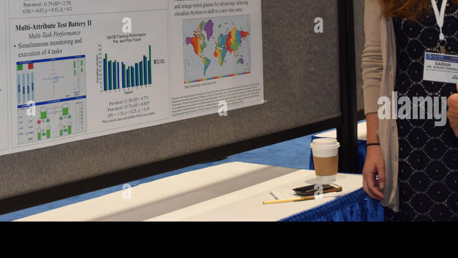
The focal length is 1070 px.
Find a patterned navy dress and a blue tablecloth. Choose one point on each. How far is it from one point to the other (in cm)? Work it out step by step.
Patterned navy dress: pixel (432, 146), depth ≈ 260.2 cm
Blue tablecloth: pixel (338, 209), depth ≈ 254.1 cm
Offset across the image ≈ 27.4 cm
Depth offset = 260.2 − 254.1 = 6.1 cm
Total distance = √(offset across the image² + depth offset²) = √(27.4² + 6.1²) = 28.1 cm
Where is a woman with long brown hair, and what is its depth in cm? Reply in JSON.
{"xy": [435, 48], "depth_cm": 261.9}
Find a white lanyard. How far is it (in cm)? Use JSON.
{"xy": [442, 9], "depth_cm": 262.1}
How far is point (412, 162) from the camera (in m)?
2.627
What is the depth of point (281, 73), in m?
2.831
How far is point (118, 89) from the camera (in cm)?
242.7
